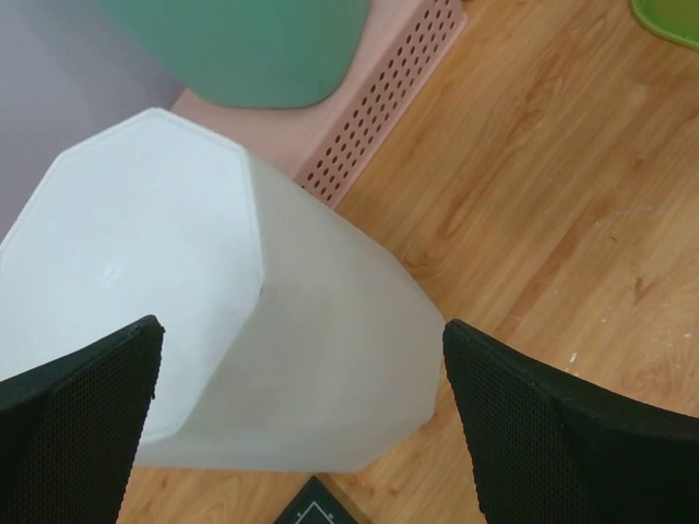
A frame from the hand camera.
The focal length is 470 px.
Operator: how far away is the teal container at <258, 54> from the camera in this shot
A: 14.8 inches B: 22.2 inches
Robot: A: 14.8 inches
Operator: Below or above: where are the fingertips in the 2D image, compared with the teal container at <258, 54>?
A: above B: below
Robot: B: below
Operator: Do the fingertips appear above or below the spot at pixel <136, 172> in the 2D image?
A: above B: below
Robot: B: below
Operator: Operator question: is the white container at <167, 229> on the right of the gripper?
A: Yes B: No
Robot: B: No
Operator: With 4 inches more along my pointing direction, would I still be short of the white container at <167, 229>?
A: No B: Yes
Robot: A: No
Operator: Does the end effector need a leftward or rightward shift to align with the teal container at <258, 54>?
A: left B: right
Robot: A: left
